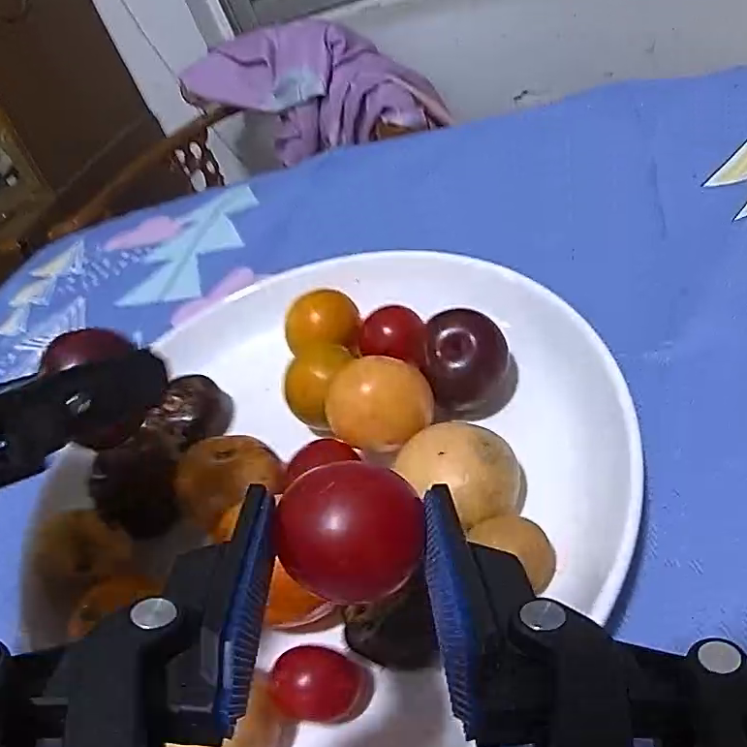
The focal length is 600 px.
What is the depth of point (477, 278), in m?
0.262
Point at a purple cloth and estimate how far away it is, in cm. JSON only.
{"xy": [311, 73], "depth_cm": 91.4}
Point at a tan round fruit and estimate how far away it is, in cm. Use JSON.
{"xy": [468, 458], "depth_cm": 18.9}
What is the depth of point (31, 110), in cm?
101.3
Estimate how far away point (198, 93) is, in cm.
101.2
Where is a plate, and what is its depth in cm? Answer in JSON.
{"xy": [570, 419], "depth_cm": 20.8}
